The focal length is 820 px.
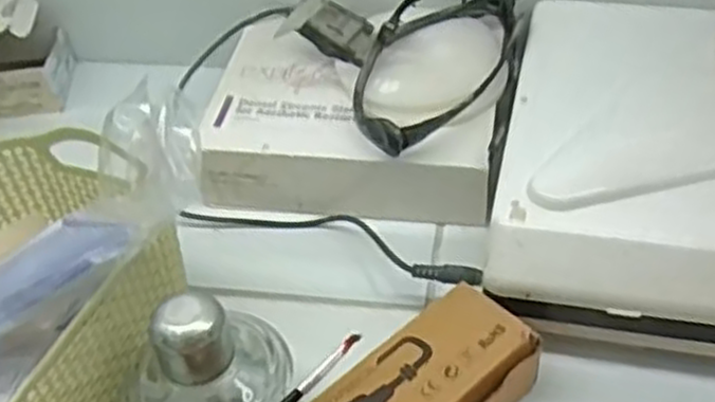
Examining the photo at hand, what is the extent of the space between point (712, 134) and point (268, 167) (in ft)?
0.77

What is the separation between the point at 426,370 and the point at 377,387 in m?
0.02

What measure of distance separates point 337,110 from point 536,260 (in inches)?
6.29

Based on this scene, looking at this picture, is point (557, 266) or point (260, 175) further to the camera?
point (260, 175)

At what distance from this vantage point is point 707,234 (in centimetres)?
35.1

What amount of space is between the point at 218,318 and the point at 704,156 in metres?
0.24

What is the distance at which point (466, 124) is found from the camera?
0.46m

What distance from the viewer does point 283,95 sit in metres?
0.49

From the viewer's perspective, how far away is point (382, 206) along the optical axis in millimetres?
472

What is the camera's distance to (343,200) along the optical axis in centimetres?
47.3

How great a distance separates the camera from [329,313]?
1.441ft

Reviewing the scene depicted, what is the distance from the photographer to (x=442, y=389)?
1.134ft

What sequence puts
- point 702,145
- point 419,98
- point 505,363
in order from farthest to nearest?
1. point 419,98
2. point 702,145
3. point 505,363

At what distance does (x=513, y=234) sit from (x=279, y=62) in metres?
0.20

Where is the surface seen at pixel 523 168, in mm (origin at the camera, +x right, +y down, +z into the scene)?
(80, -16, 393)

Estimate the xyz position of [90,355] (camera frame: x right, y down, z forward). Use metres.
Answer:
(-0.110, 0.064, 0.346)

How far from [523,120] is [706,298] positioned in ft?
0.42

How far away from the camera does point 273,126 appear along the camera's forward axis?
46.9 centimetres

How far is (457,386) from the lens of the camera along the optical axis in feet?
1.14

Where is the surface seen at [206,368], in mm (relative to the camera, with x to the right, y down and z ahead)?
(-62, 69, 342)

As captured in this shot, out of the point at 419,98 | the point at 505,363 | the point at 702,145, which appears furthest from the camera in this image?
the point at 419,98

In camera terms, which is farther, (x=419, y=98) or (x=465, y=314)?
(x=419, y=98)

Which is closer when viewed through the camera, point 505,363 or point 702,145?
point 505,363
